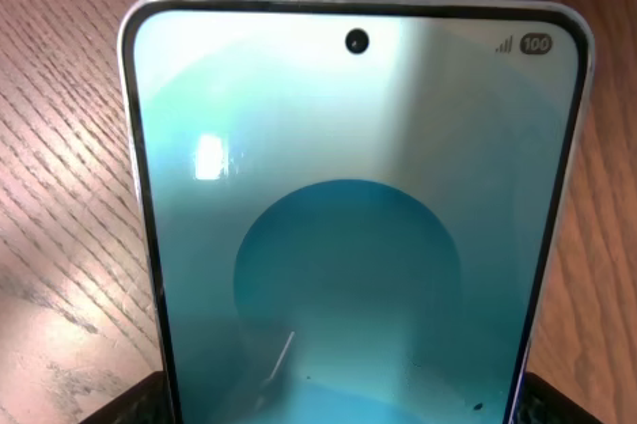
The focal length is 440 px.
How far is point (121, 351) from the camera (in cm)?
21.5
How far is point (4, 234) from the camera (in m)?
0.183
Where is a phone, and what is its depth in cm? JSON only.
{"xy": [353, 129], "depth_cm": 6.8}
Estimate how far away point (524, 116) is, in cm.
6.7
